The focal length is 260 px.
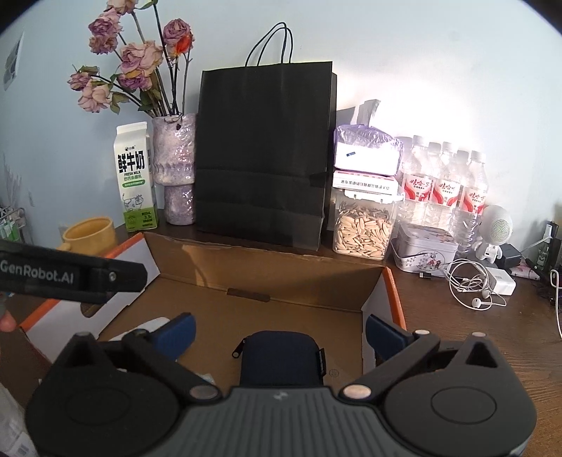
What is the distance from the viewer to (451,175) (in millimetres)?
410

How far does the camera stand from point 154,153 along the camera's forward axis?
0.471 m

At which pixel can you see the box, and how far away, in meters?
(266,260), 0.308 meters

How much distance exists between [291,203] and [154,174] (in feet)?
0.988

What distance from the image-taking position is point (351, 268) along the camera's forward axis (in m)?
0.288

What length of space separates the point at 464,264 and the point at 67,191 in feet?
4.433

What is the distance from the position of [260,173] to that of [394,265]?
0.285m

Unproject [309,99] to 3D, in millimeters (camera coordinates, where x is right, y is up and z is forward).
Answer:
(44, 244, 361)

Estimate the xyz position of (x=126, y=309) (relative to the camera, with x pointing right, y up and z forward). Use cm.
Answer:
(-20.0, -7.2, 29.0)

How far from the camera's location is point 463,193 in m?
0.405

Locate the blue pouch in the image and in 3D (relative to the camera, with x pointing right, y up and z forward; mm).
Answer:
(281, 358), at (0, -93, 220)

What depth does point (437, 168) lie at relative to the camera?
1.367 ft

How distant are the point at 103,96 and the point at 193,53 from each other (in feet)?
0.763

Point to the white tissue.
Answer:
(154, 324)

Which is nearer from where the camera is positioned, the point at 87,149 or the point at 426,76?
the point at 426,76

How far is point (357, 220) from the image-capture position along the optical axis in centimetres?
41.6

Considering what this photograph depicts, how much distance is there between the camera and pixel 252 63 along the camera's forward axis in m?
0.436

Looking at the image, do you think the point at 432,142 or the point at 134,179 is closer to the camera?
the point at 432,142

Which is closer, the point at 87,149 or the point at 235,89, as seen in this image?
the point at 235,89

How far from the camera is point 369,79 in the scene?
0.400m
